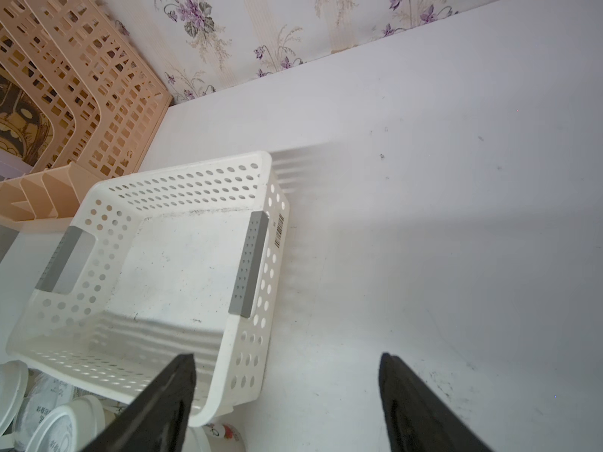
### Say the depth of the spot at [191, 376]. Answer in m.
0.090

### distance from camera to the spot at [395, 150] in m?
0.299

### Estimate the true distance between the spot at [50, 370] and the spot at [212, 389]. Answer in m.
0.177

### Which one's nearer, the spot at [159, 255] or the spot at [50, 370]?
spot at [50, 370]

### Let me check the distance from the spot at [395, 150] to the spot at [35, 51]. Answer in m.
0.595

